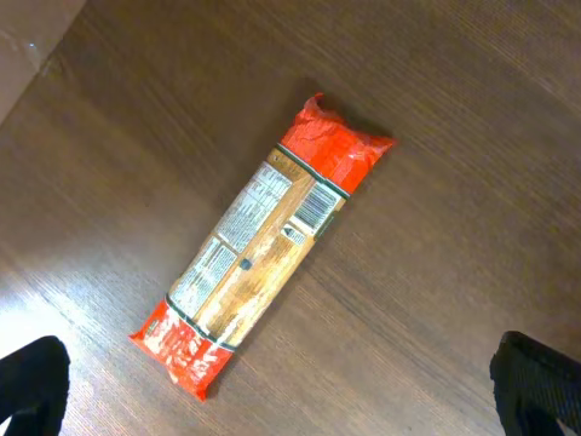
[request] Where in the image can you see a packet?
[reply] 265,242
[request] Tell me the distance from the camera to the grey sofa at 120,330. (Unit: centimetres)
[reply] grey sofa not visible
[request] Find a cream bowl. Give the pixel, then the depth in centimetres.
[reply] not in frame
